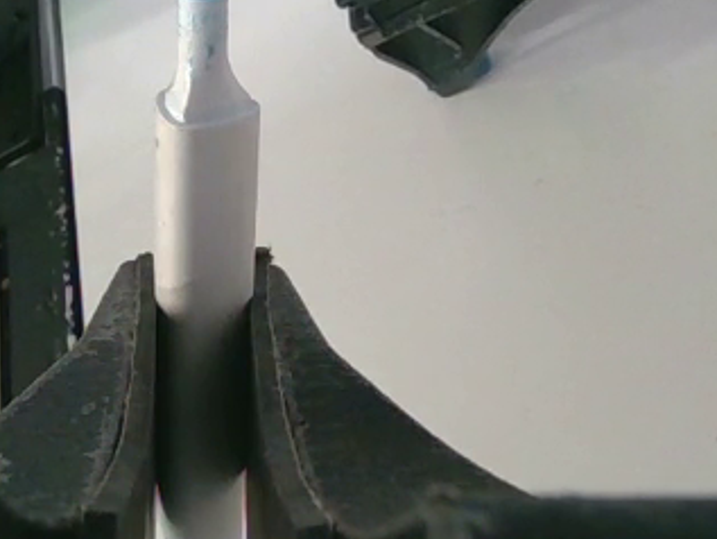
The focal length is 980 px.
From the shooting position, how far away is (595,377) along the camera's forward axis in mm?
375

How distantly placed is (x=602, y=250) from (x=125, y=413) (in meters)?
0.326

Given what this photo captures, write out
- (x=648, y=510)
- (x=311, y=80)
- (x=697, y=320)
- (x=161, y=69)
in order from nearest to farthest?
(x=648, y=510)
(x=697, y=320)
(x=311, y=80)
(x=161, y=69)

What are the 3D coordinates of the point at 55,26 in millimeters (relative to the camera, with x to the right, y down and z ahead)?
(-194, -155, 595)

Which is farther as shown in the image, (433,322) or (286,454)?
(433,322)

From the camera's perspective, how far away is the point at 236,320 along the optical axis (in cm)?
12.1

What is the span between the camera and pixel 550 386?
14.95 inches

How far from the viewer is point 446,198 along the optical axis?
430 mm

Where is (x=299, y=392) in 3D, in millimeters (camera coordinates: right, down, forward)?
(-6, 12, 96)

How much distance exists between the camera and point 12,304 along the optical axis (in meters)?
0.507

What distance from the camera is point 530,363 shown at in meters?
0.386

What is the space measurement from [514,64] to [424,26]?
0.069 metres

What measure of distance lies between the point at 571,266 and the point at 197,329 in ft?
0.966

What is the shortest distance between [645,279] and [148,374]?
1.014 ft

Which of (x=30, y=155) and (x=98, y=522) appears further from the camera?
(x=30, y=155)

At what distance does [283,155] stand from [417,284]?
0.104 meters

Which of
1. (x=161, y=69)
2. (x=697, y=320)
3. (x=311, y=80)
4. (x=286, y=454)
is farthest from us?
(x=161, y=69)

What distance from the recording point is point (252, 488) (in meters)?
0.121

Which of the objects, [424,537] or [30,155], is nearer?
[424,537]

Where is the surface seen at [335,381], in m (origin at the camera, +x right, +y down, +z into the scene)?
(-0.003, 0.011, 0.099)

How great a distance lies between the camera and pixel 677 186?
1.288ft

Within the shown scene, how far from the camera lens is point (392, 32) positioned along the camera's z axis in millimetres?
374
